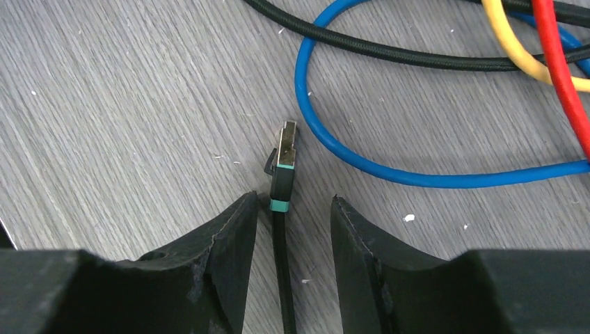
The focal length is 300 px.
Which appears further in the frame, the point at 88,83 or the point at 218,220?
the point at 88,83

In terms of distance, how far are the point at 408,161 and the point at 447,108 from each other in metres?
0.033

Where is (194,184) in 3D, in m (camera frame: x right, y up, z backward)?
(-0.052, -0.008, -0.154)

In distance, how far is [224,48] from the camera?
152 mm

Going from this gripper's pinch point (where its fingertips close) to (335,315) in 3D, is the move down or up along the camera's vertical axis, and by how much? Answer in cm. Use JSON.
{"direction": "down", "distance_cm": 5.9}

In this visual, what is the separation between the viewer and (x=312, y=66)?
151 mm

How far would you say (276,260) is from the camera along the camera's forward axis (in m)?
0.150

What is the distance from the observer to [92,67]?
15.3 centimetres

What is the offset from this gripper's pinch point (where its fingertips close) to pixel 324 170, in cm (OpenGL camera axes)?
(1.7, 1.5, -0.3)

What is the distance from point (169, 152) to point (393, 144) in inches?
4.49

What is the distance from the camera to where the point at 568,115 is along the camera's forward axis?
12.8 centimetres

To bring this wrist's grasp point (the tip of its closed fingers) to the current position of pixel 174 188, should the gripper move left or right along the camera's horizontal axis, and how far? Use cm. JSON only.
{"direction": "left", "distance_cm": 5.9}

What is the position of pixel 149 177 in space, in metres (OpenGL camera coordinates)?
(-0.076, -0.005, -0.154)

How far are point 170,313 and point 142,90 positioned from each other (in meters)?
0.130

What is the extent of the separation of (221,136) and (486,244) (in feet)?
0.480

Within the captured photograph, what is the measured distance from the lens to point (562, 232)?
0.152 metres

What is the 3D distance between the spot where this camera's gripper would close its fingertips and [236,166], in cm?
3.3

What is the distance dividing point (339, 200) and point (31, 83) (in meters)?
0.167

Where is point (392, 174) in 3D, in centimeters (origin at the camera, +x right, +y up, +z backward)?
(4.2, -0.3, -13.3)

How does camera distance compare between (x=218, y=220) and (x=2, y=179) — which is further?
(x=2, y=179)

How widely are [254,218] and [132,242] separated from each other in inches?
2.69

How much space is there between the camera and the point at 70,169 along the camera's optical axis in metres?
0.154

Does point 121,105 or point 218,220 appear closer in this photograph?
point 218,220

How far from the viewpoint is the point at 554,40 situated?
0.391 ft

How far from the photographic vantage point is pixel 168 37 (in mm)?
152
